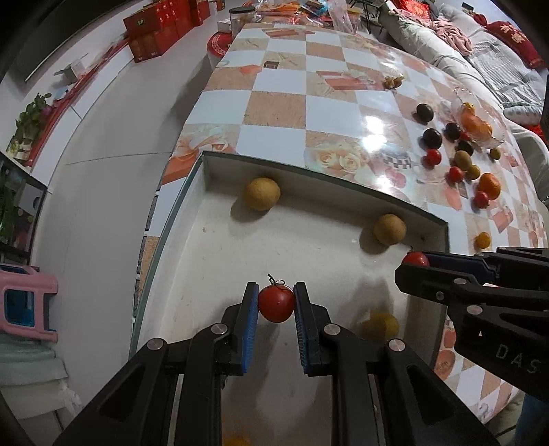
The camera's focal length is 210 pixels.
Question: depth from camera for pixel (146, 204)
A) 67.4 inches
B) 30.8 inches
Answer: B)

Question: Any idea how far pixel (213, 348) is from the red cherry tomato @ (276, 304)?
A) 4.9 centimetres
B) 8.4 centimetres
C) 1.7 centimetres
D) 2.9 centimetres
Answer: A)

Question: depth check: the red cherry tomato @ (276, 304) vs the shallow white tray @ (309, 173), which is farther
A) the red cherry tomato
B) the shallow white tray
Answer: B)

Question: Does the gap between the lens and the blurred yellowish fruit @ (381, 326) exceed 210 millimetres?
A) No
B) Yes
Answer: A)

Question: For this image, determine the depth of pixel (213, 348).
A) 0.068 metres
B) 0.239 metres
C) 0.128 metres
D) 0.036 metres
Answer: A)

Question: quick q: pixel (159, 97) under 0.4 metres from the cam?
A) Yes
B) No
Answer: B)

